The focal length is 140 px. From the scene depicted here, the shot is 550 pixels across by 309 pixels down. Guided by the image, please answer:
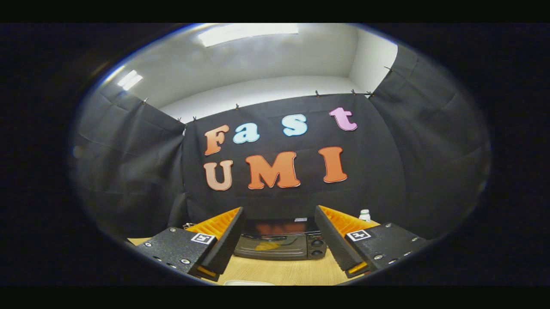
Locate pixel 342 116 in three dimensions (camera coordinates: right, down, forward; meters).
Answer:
(0.510, -0.401, 0.992)

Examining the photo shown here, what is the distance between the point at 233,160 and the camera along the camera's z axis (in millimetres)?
1077

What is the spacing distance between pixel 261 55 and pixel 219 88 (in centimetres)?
101.1

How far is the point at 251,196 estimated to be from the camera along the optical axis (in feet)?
3.253

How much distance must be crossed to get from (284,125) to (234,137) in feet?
1.404

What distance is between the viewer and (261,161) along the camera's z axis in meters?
1.030

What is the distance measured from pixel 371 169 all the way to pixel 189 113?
2682 millimetres

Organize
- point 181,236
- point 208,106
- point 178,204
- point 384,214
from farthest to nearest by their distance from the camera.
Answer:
point 208,106
point 178,204
point 384,214
point 181,236

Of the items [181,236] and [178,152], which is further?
[178,152]

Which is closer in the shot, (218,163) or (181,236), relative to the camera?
(181,236)

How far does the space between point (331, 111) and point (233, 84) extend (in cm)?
196.0

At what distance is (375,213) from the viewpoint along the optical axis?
782 mm

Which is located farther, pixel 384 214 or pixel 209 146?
pixel 209 146

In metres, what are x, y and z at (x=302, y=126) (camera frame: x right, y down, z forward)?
(0.182, -0.291, 1.032)

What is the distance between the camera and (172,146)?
1069mm

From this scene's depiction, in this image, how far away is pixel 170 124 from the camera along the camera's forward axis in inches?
42.02

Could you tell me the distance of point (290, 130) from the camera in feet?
3.441

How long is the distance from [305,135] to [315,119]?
0.175 m

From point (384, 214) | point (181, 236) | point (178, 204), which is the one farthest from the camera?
point (178, 204)

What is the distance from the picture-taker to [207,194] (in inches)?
41.84

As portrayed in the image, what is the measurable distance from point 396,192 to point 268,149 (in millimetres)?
1072

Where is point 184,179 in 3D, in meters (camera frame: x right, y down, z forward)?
(-0.893, 0.206, 1.102)

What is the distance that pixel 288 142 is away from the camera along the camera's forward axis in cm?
102.5
